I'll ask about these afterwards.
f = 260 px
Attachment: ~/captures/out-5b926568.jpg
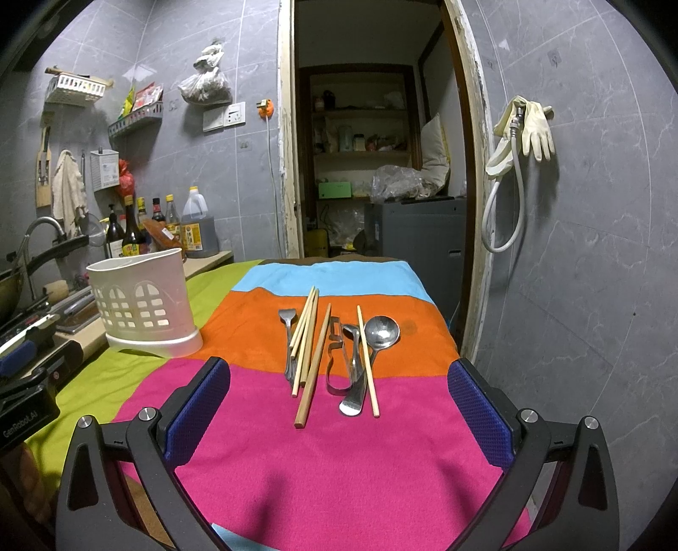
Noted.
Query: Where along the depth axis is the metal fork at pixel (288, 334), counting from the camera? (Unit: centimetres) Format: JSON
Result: {"estimate_cm": 32.2}
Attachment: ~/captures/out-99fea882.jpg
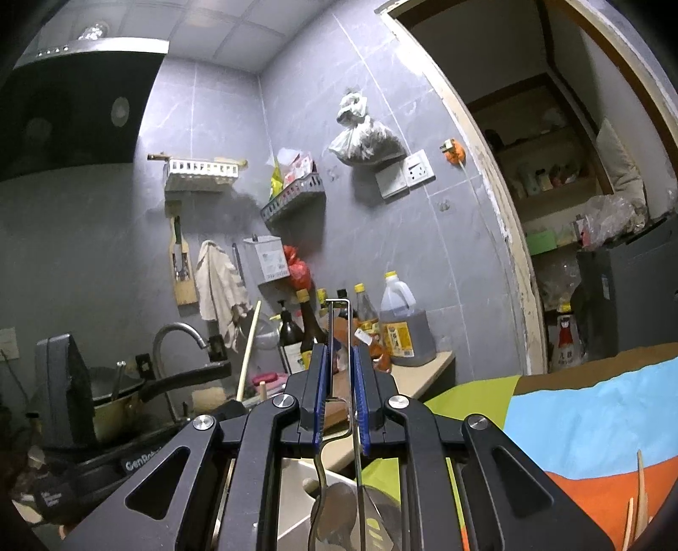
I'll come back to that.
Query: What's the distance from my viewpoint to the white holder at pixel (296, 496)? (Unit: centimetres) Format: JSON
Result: {"estimate_cm": 14.5}
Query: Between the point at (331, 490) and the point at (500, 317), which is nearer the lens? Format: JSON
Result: {"estimate": "point at (331, 490)"}
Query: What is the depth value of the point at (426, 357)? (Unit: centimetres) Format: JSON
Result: {"estimate_cm": 61.9}
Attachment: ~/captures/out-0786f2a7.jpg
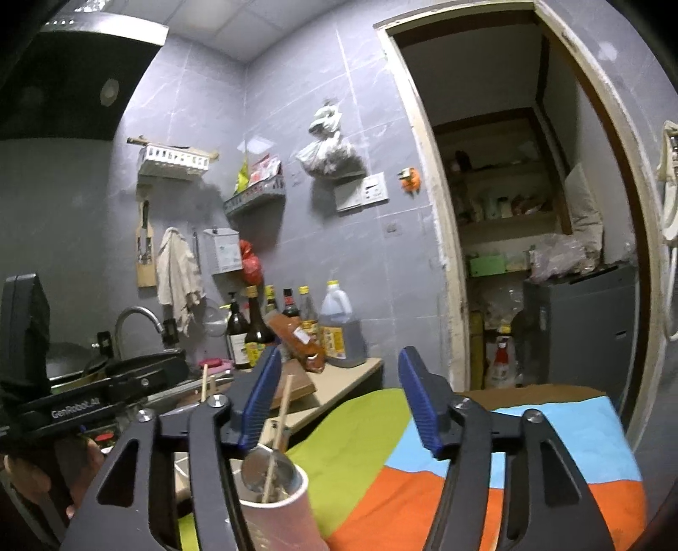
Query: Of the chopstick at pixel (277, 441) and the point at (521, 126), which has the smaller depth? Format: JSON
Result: {"estimate": "chopstick at pixel (277, 441)"}
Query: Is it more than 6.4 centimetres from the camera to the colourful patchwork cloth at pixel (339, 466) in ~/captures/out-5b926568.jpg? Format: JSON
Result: {"estimate": true}
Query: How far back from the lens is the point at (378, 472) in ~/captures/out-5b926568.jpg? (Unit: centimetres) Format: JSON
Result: {"estimate_cm": 13.6}
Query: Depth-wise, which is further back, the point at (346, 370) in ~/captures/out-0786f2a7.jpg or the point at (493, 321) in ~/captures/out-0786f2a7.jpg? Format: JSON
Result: {"estimate": "point at (493, 321) in ~/captures/out-0786f2a7.jpg"}
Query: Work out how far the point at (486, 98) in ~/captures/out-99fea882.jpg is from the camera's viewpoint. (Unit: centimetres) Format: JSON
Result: {"estimate_cm": 135.3}
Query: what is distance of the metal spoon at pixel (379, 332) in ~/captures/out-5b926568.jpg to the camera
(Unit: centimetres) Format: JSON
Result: {"estimate_cm": 30.3}
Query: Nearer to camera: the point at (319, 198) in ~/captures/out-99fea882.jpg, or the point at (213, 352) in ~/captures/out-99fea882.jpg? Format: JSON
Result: {"estimate": "point at (213, 352) in ~/captures/out-99fea882.jpg"}
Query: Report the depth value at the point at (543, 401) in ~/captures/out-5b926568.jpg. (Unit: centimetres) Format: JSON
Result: {"estimate_cm": 58.8}
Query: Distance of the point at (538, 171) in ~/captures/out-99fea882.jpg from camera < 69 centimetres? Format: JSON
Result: {"estimate": false}
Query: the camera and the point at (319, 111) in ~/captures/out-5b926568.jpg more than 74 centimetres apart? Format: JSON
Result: {"estimate": true}
